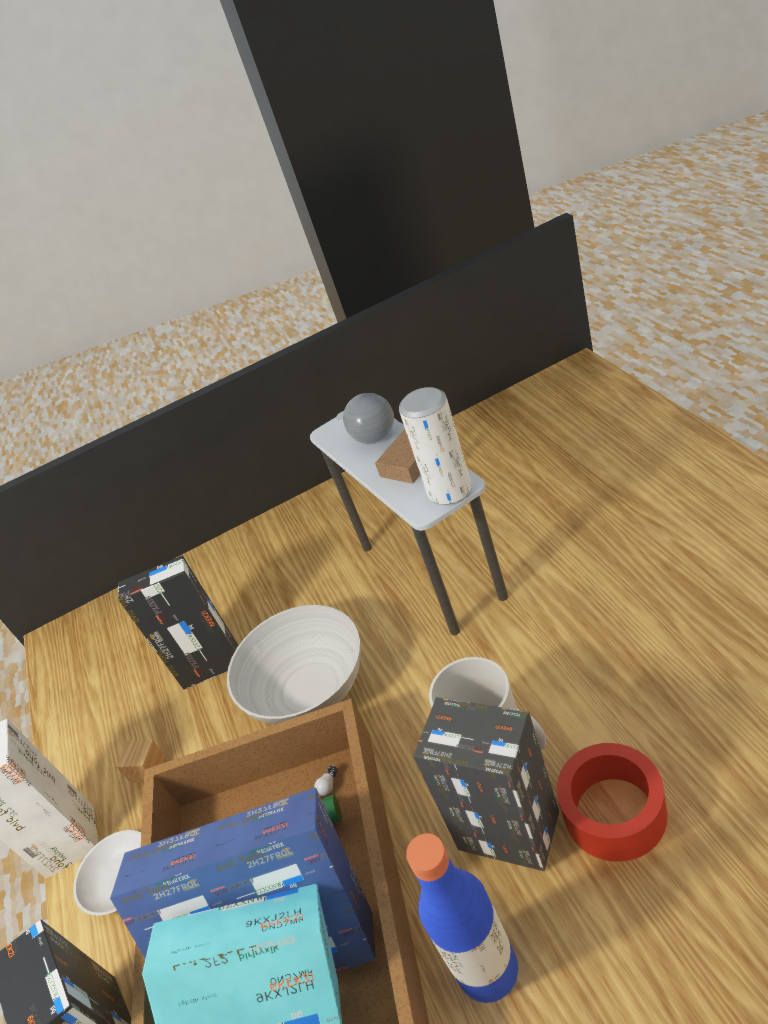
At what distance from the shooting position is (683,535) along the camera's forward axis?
3.661ft

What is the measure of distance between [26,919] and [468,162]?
70.75 inches

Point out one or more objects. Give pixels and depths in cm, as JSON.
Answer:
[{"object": "box", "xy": [245, 964], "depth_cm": 69.9}]

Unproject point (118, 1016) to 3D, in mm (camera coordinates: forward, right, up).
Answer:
(817, -260, -494)

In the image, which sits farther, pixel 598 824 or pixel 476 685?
pixel 476 685

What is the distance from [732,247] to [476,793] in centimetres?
269.0

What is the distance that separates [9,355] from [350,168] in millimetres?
2824

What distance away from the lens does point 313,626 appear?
1.136 metres

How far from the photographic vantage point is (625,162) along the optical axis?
3.710 m

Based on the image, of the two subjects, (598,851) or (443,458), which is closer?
(598,851)

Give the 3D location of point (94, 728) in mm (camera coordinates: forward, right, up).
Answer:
(1165, -405, -303)

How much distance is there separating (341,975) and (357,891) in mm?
82

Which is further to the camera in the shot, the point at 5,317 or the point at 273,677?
the point at 5,317

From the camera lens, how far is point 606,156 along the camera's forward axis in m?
3.706

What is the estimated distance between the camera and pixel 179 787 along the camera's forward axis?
0.999m

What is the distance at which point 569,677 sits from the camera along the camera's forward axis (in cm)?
100.2

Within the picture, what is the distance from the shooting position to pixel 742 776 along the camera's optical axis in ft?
2.797

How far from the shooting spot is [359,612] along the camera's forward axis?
1.184m
